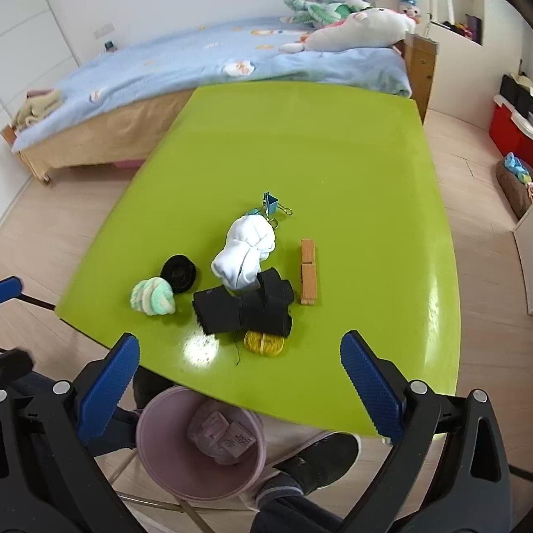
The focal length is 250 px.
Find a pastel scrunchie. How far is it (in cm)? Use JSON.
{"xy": [152, 297], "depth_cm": 19.9}
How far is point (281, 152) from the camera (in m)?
0.313
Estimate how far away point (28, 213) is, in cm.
117.5
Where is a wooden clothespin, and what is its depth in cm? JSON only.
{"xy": [308, 271], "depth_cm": 21.0}
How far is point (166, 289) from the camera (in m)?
0.208
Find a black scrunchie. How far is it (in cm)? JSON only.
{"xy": [178, 271], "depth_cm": 23.4}
